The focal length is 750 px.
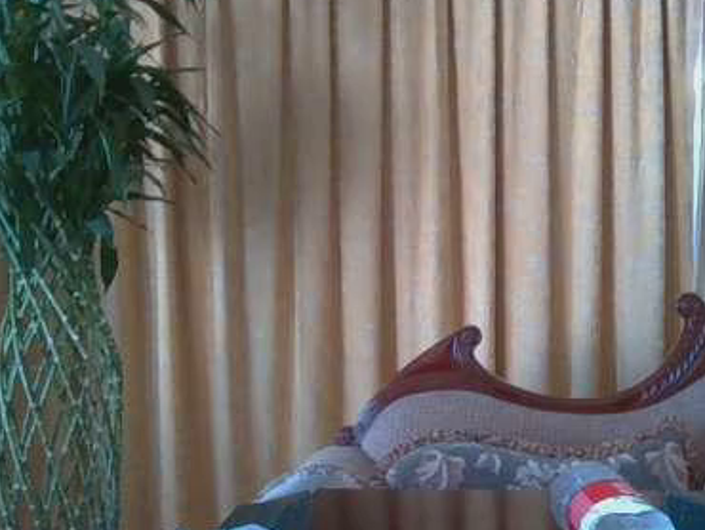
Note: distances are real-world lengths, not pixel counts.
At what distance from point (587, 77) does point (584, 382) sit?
96.8 centimetres

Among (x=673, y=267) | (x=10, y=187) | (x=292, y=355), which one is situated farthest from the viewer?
(x=292, y=355)

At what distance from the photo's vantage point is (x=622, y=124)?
2319mm

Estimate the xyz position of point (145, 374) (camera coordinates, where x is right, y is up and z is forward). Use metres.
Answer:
(-0.683, -0.372, 2.596)

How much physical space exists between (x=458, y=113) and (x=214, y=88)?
798mm

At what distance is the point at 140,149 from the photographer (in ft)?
7.190

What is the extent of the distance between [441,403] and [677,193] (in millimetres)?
1081

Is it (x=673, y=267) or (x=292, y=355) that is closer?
(x=673, y=267)

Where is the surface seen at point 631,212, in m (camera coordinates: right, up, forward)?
(0.878, 0.167, 2.292)

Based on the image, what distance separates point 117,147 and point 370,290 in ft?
3.128

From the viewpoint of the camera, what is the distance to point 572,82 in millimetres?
2357

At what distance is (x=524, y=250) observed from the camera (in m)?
2.360

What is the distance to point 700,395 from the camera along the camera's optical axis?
5.691ft

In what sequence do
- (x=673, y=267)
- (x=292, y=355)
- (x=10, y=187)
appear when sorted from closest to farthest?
(x=10, y=187), (x=673, y=267), (x=292, y=355)

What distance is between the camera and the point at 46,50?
6.054 ft

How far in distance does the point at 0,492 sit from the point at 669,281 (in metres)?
1.928

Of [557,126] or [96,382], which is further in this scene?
[557,126]

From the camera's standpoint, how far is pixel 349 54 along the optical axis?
249.8 centimetres

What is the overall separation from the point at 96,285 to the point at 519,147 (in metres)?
1.305

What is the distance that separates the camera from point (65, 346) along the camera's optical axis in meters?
1.910

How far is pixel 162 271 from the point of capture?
258.3 centimetres

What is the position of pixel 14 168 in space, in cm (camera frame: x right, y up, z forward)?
(-76.3, 21.4, 184.9)
